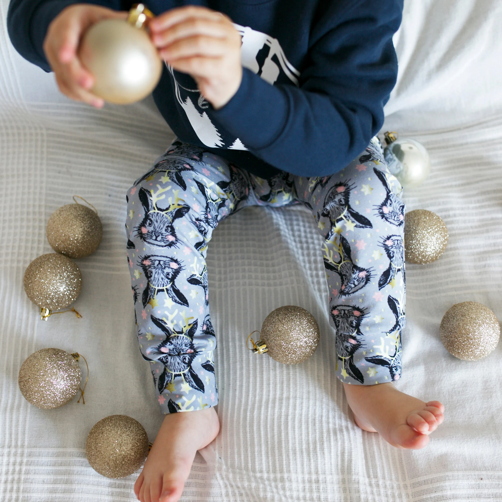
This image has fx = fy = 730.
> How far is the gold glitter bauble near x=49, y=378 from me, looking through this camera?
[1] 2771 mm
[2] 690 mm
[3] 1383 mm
2
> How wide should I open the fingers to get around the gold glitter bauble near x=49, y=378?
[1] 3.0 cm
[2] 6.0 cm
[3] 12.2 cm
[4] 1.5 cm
2
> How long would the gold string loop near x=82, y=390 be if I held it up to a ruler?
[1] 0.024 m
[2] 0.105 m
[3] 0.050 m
3
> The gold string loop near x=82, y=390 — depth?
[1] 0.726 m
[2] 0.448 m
1
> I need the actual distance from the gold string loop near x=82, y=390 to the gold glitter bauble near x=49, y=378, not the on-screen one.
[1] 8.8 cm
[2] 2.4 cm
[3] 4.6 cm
3
